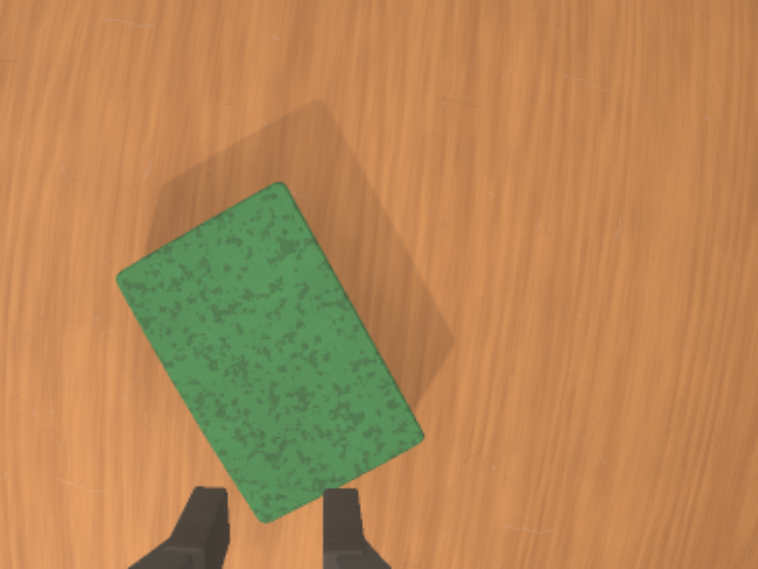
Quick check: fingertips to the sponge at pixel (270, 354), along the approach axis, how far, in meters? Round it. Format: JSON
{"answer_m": 0.12}
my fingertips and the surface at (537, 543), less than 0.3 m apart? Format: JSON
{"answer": true}
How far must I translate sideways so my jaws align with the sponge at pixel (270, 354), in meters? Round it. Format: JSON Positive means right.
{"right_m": -0.01}
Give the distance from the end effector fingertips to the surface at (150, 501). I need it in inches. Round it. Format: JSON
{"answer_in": 7}
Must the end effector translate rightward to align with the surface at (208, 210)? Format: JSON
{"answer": false}
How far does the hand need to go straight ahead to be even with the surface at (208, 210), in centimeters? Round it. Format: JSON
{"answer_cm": 15}
